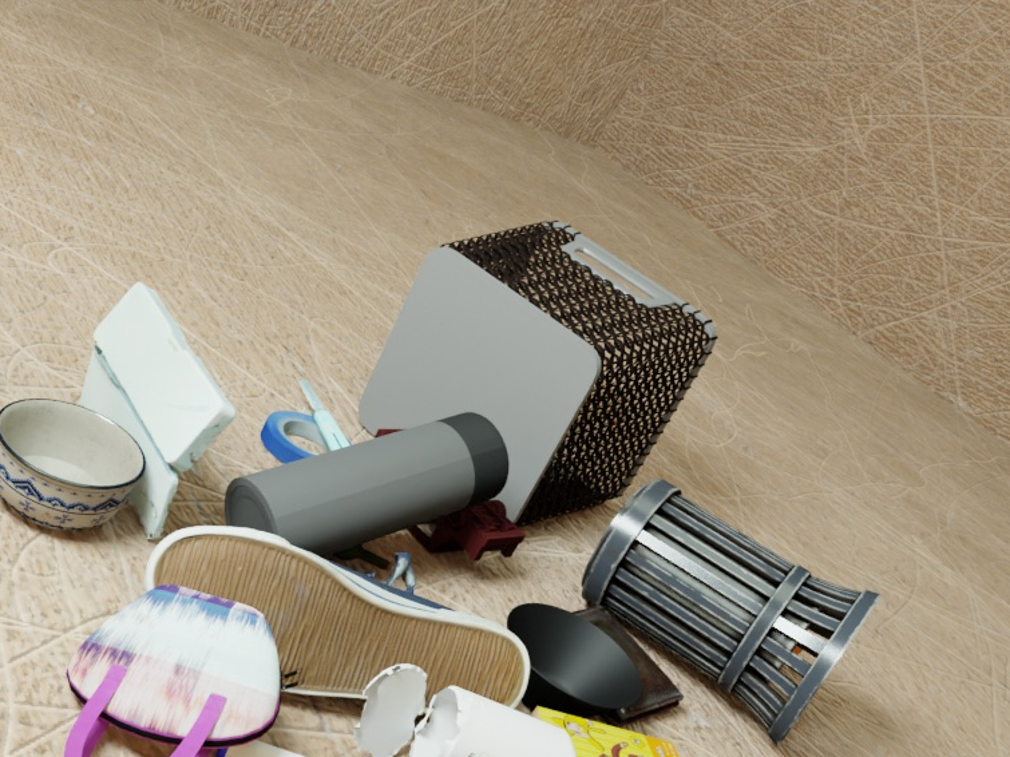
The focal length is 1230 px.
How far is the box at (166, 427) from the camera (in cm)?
99.8
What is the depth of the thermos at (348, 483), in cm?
103.7
